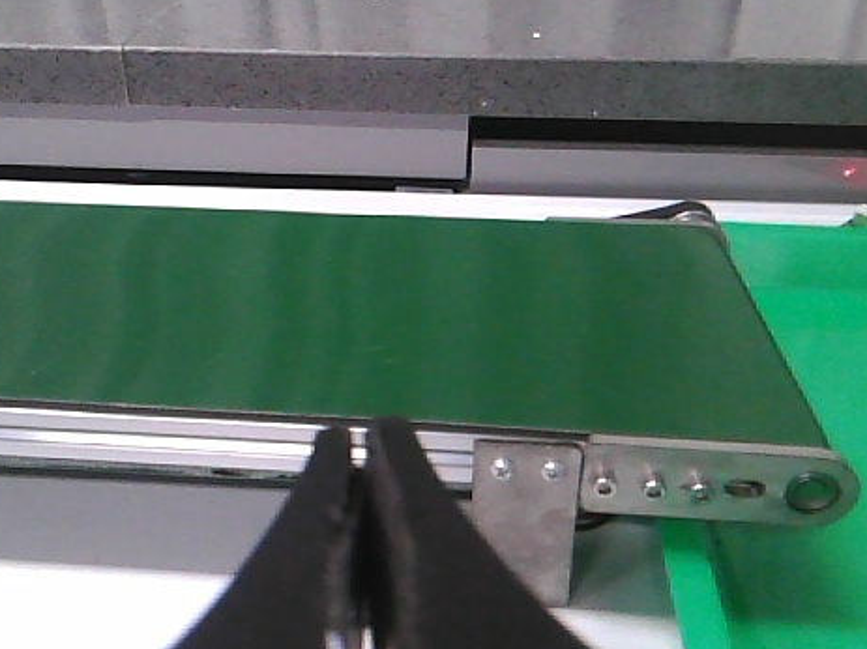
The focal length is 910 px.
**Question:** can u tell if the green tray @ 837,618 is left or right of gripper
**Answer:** right

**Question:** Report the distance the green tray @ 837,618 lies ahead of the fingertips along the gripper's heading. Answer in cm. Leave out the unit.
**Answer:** 13.8

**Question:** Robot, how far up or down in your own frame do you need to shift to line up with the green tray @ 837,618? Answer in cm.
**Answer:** down: 14.9

